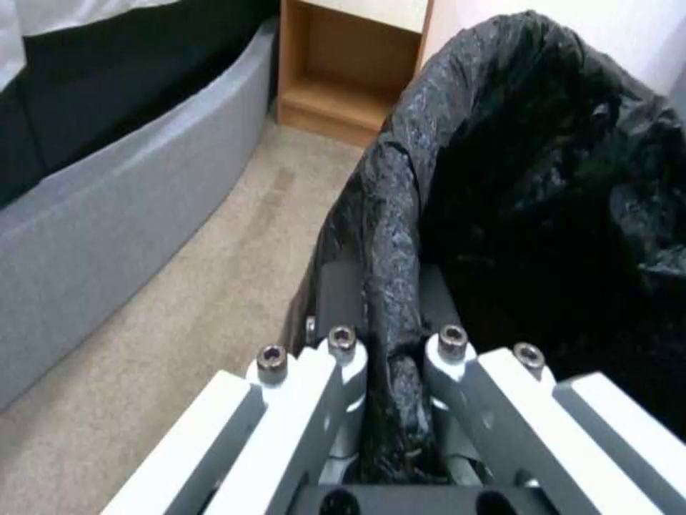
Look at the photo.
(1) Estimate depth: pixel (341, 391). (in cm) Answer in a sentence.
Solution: The picture puts pixel (341, 391) at a depth of 8.5 centimetres.
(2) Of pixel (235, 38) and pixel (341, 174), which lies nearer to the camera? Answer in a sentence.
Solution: Of pixel (235, 38) and pixel (341, 174), nearest the camera position is pixel (235, 38).
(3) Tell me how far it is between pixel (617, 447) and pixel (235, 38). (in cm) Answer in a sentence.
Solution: The real-world distance between pixel (617, 447) and pixel (235, 38) is approximately 91.7 centimetres.
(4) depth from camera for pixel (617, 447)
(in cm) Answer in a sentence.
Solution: The camera is separated from pixel (617, 447) by 6.4 centimetres.
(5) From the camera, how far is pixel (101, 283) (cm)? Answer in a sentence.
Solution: The depth of pixel (101, 283) is 52.2 centimetres.
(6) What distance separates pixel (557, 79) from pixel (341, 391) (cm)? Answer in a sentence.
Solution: The actual distance between pixel (557, 79) and pixel (341, 391) is close to 15.0 centimetres.
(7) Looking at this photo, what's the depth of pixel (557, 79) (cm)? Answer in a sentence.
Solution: The distance from the camera to pixel (557, 79) comes out to 15.9 centimetres.
